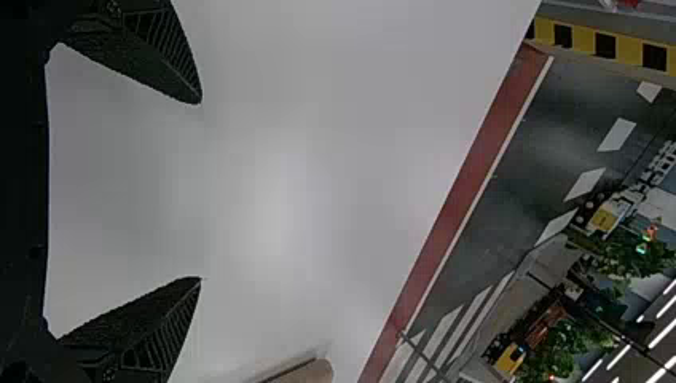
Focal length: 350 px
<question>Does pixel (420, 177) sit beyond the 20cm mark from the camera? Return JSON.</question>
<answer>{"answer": true}</answer>
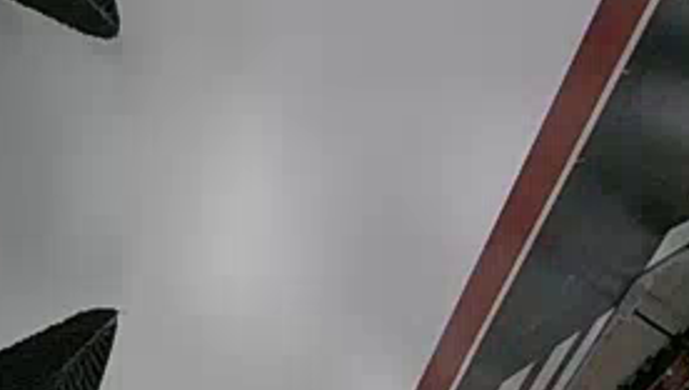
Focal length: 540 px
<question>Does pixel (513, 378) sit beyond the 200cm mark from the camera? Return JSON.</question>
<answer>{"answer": true}</answer>
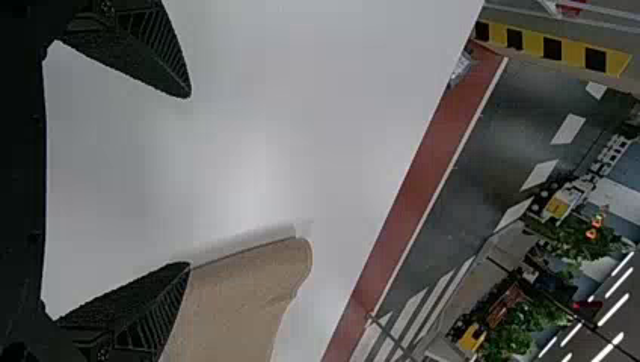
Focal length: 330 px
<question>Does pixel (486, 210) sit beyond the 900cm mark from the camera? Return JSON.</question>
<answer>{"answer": false}</answer>
